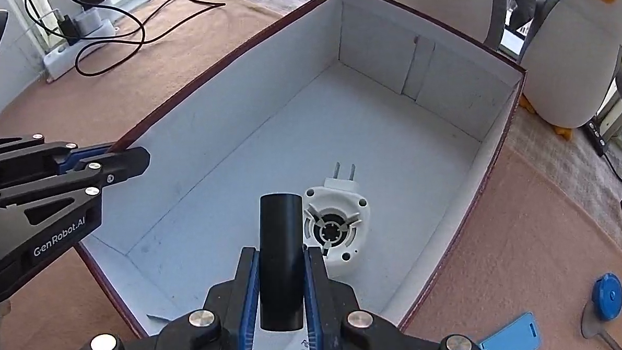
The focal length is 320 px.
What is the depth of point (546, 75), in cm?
25.8
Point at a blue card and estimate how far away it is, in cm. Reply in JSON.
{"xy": [510, 340], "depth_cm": 18.5}
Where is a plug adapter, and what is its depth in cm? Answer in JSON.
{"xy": [337, 229], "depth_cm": 21.0}
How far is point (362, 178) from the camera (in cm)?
27.2
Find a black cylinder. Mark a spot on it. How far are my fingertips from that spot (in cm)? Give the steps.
Where the fingertips would meet: at (283, 263), depth ~ 12.9 cm
Black cylinder: at (280, 260), depth ~ 11.1 cm
Ahead = object depth - fingertip depth = 11.1 - 12.9 = -1.8 cm
Right of the fingertips ~ -0.1 cm
Down from the fingertips ~ -0.6 cm
Straight-line distance = sqrt(ahead**2 + right**2 + down**2) = sqrt((-1.8)**2 + (-0.1)**2 + (-0.6)**2) = 1.9 cm
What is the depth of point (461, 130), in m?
0.293
